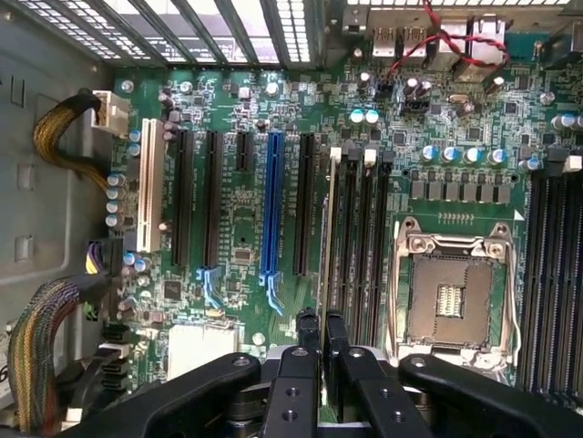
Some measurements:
Which has the larger distance to the camera, the point at 185,155 or the point at 40,165?
[A] the point at 40,165
[B] the point at 185,155

B

Depth to the socket at 453,301, please.
[A] 0.225 metres
[B] 0.137 metres

A

Depth reading at the point at 111,240?
[A] 0.159 metres
[B] 0.234 metres

B

The socket at 453,301 and the point at 472,190: distance?
[A] 0.024 metres
[B] 0.070 metres
[C] 0.041 metres

B

From the camera's point of view, how much farther is the point at 191,100 than the point at 183,421?
[A] 0.304 metres
[B] 0.157 metres
[C] 0.589 metres
[D] 0.081 metres

B

How far is the point at 472,190 from me, looking through this camera?
[A] 0.216 metres
[B] 0.315 metres

A

What's the depth to the point at 314,258?
[A] 0.233 metres
[B] 0.672 metres
[C] 0.396 metres
[D] 0.138 metres

A

